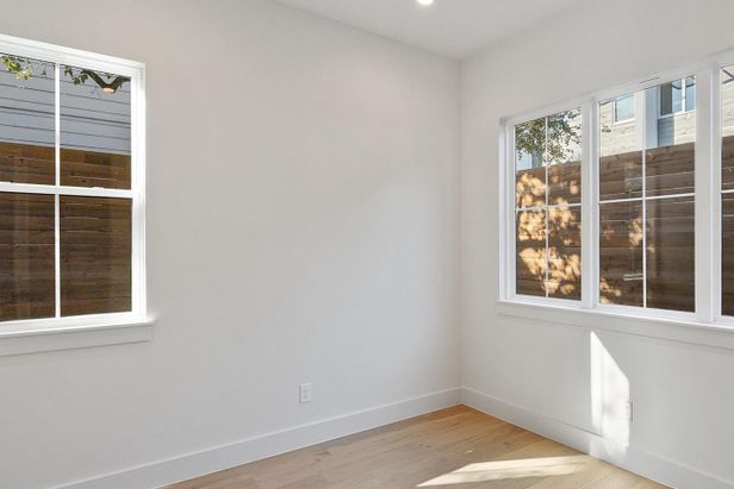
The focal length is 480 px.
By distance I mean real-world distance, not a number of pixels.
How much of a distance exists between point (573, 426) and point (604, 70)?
235cm

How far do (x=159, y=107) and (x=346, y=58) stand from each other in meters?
1.33

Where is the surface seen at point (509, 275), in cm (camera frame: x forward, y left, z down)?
(376, -117, 25)

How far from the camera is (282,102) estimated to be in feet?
10.9

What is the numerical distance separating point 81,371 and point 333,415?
5.07 ft

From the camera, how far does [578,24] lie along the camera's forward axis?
3048mm

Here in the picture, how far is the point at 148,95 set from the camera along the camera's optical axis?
9.54 feet

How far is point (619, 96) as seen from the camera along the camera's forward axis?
9.61ft

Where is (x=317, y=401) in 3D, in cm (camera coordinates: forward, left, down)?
(341, 32, 110)

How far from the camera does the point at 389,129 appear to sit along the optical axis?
375 cm

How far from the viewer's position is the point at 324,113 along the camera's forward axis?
11.4ft

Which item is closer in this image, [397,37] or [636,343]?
[636,343]

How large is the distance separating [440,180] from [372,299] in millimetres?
1176

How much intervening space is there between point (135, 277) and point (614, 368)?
2.91 m

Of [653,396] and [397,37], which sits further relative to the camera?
[397,37]

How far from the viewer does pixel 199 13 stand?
305 cm

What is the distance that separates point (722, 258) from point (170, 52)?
10.9ft

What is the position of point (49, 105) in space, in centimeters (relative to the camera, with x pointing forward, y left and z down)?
(279, 164, -74)

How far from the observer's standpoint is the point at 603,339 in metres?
2.90

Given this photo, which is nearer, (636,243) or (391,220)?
(636,243)

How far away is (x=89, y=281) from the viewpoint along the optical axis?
285 cm
